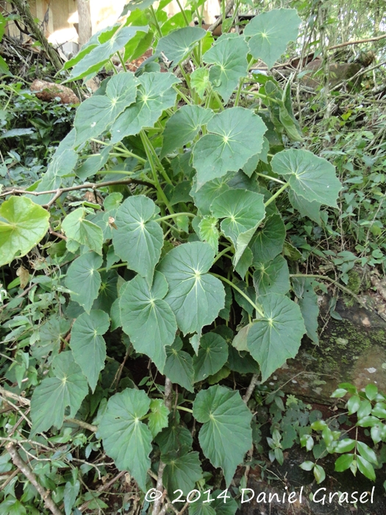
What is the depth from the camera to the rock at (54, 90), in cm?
201.2
